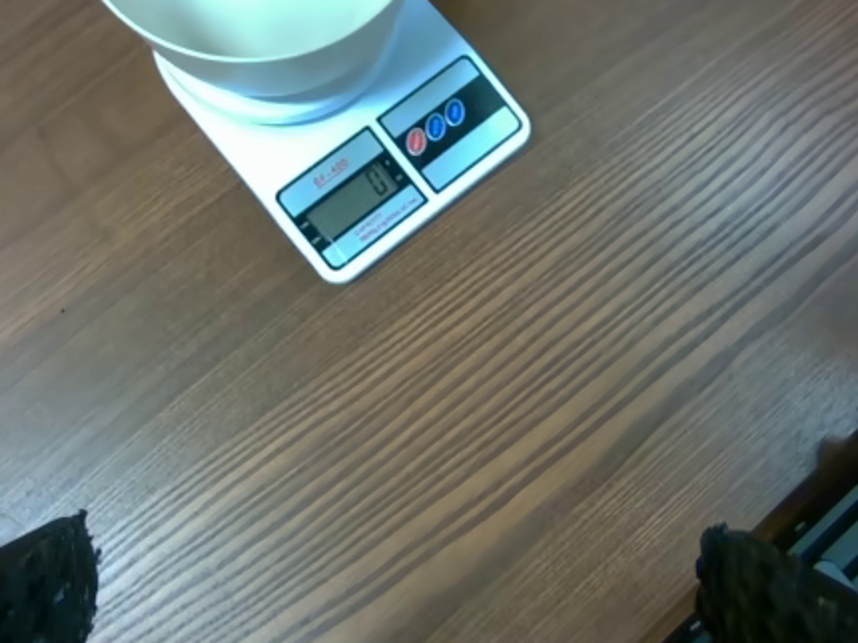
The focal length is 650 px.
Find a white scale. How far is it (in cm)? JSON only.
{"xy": [354, 174], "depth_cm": 36.2}
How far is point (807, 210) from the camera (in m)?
0.391
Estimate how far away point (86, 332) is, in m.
0.363
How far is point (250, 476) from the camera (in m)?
0.354
